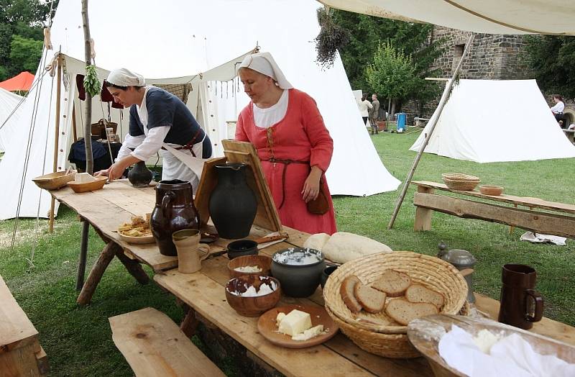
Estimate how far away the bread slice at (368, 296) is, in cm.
118.9
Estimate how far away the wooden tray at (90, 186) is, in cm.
298.2
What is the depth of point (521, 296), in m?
1.186
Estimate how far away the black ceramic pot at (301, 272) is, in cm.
135.7
